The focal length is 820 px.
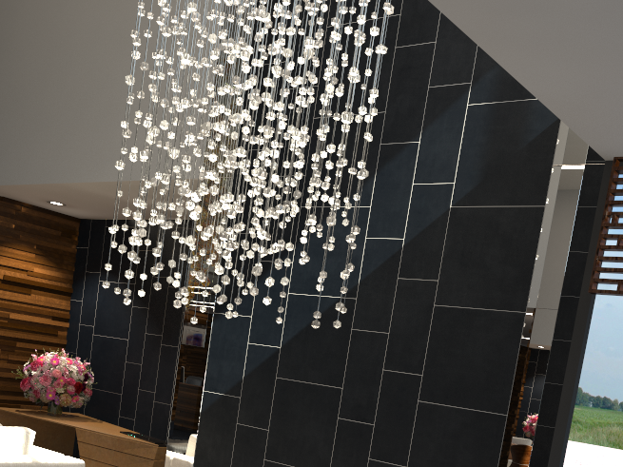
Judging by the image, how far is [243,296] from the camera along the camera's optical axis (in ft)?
18.9

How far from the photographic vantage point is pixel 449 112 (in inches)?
200

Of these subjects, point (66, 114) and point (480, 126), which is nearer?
point (480, 126)

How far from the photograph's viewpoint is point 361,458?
16.0 feet

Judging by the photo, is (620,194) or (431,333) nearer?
(620,194)

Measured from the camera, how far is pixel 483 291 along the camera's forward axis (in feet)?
15.3

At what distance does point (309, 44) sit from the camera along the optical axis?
13.0 feet

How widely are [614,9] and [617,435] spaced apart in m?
2.08

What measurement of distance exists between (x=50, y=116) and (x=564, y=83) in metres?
5.19

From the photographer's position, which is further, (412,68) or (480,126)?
(412,68)

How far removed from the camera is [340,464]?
16.3 feet

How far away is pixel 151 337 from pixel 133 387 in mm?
557

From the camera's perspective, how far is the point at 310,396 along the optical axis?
17.2 feet

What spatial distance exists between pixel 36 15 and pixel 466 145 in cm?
461

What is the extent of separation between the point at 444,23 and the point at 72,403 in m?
4.92

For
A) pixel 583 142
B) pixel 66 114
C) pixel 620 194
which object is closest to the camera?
pixel 620 194

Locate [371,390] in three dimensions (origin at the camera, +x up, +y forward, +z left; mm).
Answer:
(-927, 4963, -368)

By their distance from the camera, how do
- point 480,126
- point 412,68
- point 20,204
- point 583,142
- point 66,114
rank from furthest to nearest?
point 20,204, point 66,114, point 412,68, point 480,126, point 583,142

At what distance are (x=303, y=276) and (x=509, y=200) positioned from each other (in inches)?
56.3

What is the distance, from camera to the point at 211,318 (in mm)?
5917

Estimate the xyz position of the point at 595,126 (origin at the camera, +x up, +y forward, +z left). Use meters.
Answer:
(0.45, 3.92, -1.25)

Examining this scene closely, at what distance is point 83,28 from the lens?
7465 millimetres

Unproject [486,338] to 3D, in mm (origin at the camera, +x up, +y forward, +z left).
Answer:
(-563, 4588, -971)
